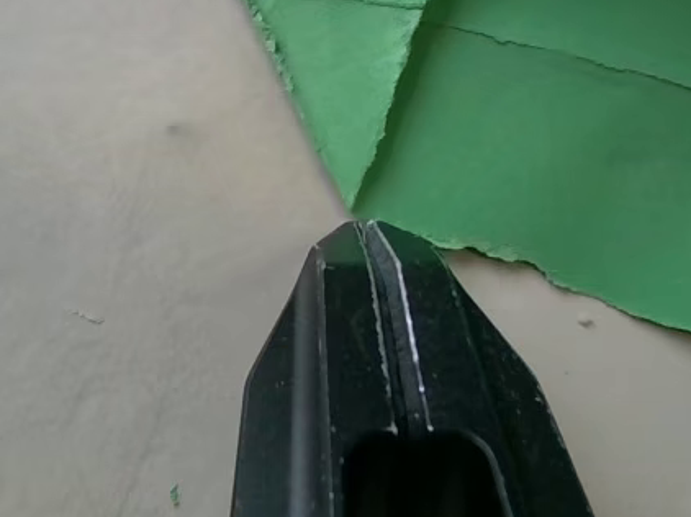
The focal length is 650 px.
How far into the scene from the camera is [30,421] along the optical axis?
0.093 meters

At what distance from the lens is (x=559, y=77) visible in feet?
0.370

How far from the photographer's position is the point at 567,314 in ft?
0.351

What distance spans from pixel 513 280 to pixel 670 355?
28 mm

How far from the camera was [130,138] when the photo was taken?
0.355 feet

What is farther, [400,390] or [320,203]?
[320,203]

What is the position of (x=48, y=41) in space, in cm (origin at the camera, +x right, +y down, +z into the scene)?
(-5.5, -4.0, 11.3)

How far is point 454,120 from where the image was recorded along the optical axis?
0.109 meters

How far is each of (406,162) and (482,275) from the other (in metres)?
0.022

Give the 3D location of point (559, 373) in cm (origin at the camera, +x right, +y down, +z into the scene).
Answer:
(3.3, 1.8, 10.4)

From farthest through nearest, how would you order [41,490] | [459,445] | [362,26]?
[362,26] → [41,490] → [459,445]

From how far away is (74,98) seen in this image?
11.0 cm

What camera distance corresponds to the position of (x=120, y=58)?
0.371ft

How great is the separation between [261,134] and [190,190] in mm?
15

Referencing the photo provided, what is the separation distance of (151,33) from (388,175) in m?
0.053

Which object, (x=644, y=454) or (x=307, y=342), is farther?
(x=644, y=454)

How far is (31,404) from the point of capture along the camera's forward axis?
3.69 inches

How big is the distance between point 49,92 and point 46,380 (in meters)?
0.050

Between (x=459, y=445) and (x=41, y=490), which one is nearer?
(x=459, y=445)

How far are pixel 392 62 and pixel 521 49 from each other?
2.4cm

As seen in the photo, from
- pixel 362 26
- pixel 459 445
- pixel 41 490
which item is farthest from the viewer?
pixel 362 26

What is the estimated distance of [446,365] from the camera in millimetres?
65

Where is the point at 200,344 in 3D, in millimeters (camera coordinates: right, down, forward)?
(-22, 13, 99)
